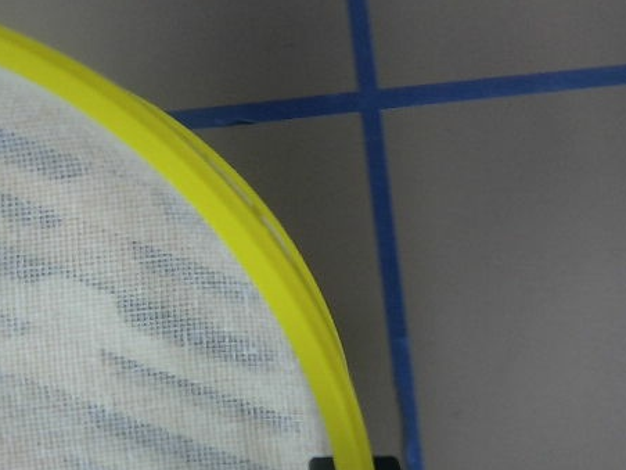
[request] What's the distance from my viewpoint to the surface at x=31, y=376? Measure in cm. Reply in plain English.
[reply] Approximately 17.0 cm.
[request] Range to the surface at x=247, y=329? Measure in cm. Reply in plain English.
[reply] It's about 16.5 cm away.
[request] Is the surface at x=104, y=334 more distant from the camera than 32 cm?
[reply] nope
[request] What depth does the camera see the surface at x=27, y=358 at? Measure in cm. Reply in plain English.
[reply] The surface at x=27, y=358 sits about 17.0 cm away.
